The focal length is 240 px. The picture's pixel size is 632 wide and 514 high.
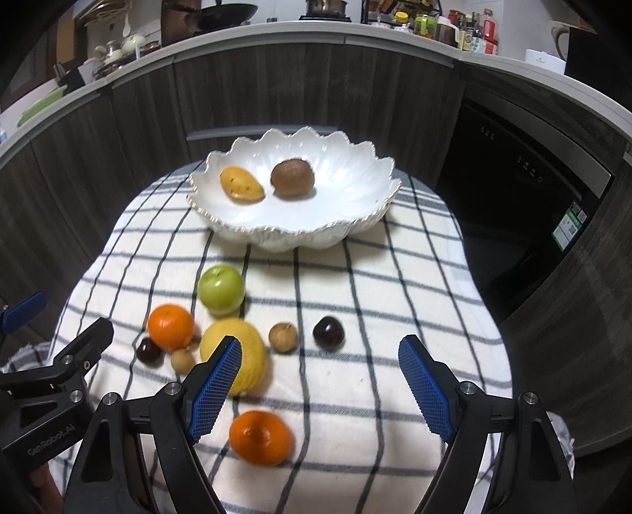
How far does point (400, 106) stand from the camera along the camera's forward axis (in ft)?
2.09

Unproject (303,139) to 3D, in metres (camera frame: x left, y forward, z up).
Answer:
(0.028, 0.390, 0.239)

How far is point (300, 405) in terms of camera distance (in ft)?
0.60

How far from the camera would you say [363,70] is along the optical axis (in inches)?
21.89

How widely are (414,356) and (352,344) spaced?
0.14 metres

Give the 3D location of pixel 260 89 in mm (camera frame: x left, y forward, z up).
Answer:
(195, 623, 609)

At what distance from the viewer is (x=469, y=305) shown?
25.2 centimetres

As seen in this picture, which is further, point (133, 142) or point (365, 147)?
point (133, 142)

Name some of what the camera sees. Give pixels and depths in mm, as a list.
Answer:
- lemon (252, 359): 165 mm
- bowl (356, 198): 350 mm

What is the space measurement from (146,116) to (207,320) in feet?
3.22

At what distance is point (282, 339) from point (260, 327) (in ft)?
0.12

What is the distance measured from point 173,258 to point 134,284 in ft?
0.22

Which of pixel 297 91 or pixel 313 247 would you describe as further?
pixel 297 91

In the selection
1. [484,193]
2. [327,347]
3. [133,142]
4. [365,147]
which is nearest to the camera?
[327,347]

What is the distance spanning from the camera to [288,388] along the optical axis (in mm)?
192

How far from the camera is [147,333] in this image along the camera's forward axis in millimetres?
209

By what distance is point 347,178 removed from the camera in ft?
1.22

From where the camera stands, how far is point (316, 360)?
0.21m
